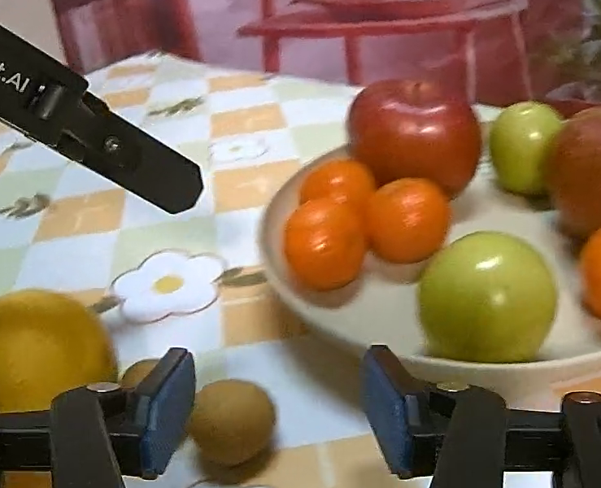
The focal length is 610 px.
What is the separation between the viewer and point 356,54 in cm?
90.3

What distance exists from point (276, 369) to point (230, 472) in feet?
0.162

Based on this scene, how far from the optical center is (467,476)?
7.1cm

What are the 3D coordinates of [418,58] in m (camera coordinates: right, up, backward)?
(0.187, 0.289, -0.913)

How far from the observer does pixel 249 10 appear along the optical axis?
851 millimetres

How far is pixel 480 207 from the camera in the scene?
0.289 meters

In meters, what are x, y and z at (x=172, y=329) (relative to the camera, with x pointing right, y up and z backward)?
(-0.054, -0.036, -0.250)

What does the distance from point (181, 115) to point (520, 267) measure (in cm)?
35.5

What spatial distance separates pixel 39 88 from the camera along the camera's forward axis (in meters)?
0.136

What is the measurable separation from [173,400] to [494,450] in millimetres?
65

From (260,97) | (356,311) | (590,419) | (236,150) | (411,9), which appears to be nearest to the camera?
(590,419)

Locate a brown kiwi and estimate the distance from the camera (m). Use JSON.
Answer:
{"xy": [232, 420], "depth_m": 0.179}

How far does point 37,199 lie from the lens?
0.376 metres

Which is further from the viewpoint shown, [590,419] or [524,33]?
[524,33]

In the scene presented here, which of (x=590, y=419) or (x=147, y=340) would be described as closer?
(x=590, y=419)

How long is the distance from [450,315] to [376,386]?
0.069 metres

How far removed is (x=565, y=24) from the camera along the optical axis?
2.934ft

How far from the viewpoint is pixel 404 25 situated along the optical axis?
0.883m
